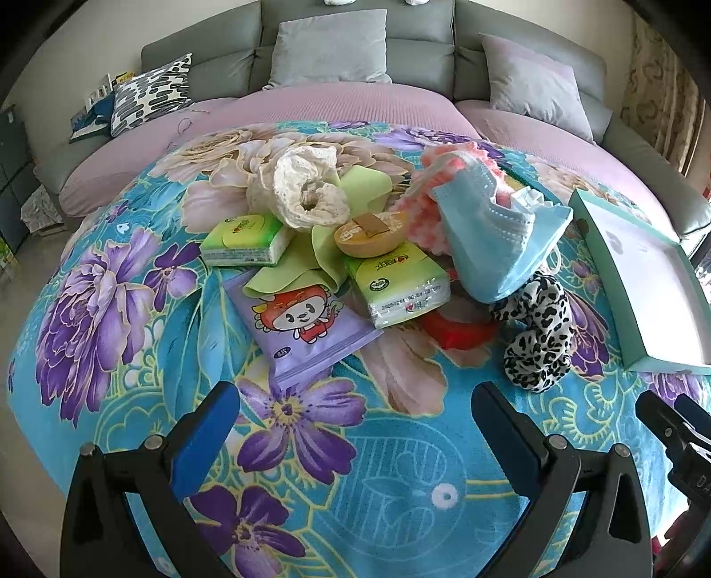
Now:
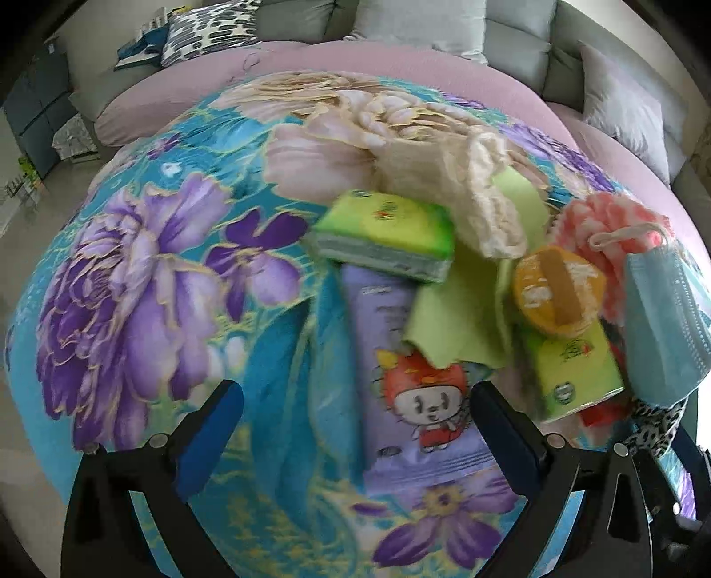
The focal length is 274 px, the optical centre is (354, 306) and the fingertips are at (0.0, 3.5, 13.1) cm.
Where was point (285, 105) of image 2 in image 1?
[200, 165]
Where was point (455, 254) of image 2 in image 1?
[289, 240]
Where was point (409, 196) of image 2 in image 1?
[260, 211]
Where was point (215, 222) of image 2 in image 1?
[151, 257]
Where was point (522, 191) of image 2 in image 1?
[373, 181]
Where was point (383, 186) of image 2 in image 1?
[248, 209]
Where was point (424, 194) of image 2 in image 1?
[264, 206]
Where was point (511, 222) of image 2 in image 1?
[336, 204]
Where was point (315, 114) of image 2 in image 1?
[217, 169]
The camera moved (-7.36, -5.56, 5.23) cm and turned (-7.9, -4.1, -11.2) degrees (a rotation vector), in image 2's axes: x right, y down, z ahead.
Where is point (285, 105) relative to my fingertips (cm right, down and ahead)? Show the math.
Match in image 1: (200, 165)
Lens distortion: too large to triangulate
Depth ≈ 21.9 cm
Right of the camera ≈ -7.1 cm
Down from the camera ≈ -20.7 cm
From the fingertips = (right, down, depth) - fingertips = (-7.1, -20.7, 21.9) - (0.0, 3.5, 13.1) = (-7.1, -24.2, 8.8) cm
Between the fingers? no
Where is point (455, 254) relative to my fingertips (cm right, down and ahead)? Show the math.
Match in image 1: (289, 240)
Lens distortion: small
Corrected for the turn = (289, 240) rotated by (7.9, 4.1, 11.2) degrees = (325, 190)
Disparity in x = 325 - 455 = -130 px
Pixels from centre = 325 - 354 = -29 px
Depth = (focal length · move right - pixels from centre · move ahead) / disparity = (274 · (-7.36) - (-29) · 5.23) / (-130) = (-2016.64 - (-151.67)) / (-130) = -1864.97 / (-130) = 14.3 cm
Right of the camera ≈ 5.7 cm
Down from the camera ≈ -2.9 cm
From the fingertips = (right, down, depth) - fingertips = (5.7, -2.9, 14.3) - (0.0, 3.5, 13.1) = (5.7, -6.4, 1.2) cm
Between the fingers? no
